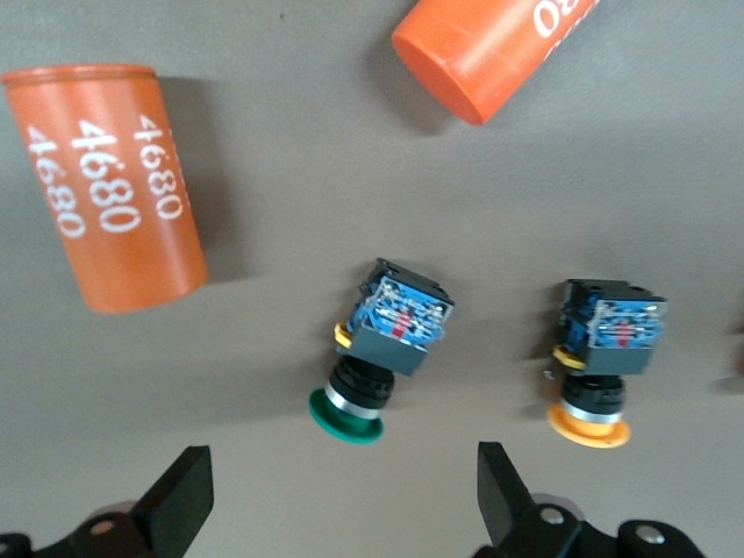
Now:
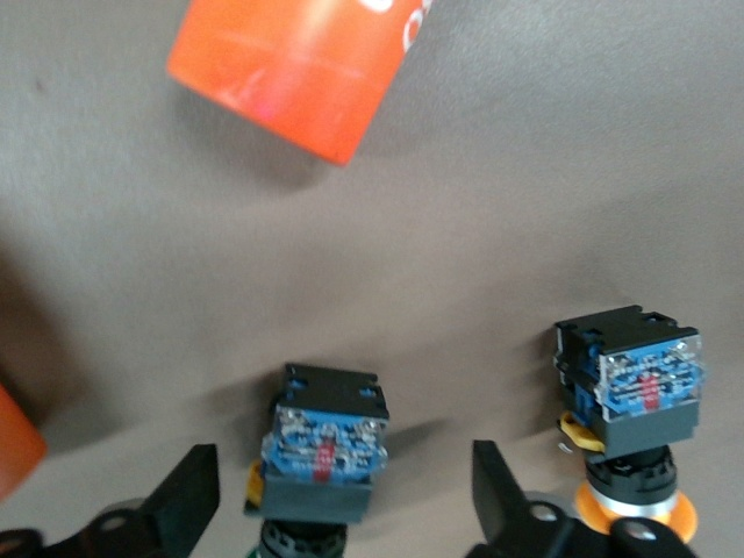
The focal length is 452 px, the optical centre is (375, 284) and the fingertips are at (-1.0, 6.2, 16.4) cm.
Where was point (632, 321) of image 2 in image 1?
[623, 287]
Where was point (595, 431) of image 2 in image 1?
[580, 356]
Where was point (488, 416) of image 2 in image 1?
[503, 336]
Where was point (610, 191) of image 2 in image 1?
[631, 194]
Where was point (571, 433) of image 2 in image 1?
[561, 356]
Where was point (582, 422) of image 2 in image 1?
[571, 349]
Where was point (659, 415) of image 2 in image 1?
[626, 352]
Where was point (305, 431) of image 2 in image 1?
[398, 298]
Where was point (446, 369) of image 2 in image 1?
[486, 292]
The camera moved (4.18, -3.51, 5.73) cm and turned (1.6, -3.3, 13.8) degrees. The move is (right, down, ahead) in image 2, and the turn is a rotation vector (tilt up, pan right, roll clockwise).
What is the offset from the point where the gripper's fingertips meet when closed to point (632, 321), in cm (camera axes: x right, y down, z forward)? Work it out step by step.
Same point in image 1: (623, 287)
Lens distortion: small
Corrected for the turn = (623, 287) rotated by (-1.6, 3.3, -13.8) degrees = (652, 235)
Disparity in y = 235 - 321 = -86 px
Pixels from centre = 235 - 284 = -49 px
Depth = (focal length * move down - pixels from centre * move ahead) / disparity = (452 * (-3.51) - (-49) * 5.73) / (-86) = (-1586.52 - (-280.77)) / (-86) = -1305.75 / (-86) = 15.2 cm
Right of the camera = (x - centre x) * depth / focal length = (632 - 375) * 15.2 / 452 = 8.6 cm
Down from the camera = (y - centre y) * depth / focal length = (321 - 284) * 15.2 / 452 = 1.2 cm
Offset = (right, down, depth) - fingertips = (8.6, 1.2, 15.2) - (-1.0, 6.2, 16.4) = (9.6, -5.0, -1.2) cm
Is that point where the fingertips would close? no
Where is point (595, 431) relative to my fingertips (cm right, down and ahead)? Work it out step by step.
Same point in image 1: (580, 356)
Lens distortion: small
Corrected for the turn = (580, 356) rotated by (-1.6, 3.3, -13.8) degrees = (626, 315)
Disparity in y = 315 - 431 = -116 px
Pixels from centre = 315 - 284 = 31 px
Depth = (focal length * move down - pixels from centre * move ahead) / disparity = (452 * (-3.51) - 31 * 5.73) / (-116) = (-1586.52 - 177.63) / (-116) = -1764.15 / (-116) = 15.2 cm
Right of the camera = (x - centre x) * depth / focal length = (595 - 375) * 15.2 / 452 = 7.4 cm
Down from the camera = (y - centre y) * depth / focal length = (431 - 284) * 15.2 / 452 = 4.9 cm
Offset = (right, down, depth) - fingertips = (7.4, 4.9, 15.2) - (-1.0, 6.2, 16.4) = (8.4, -1.3, -1.2) cm
Is that point where the fingertips would close? no
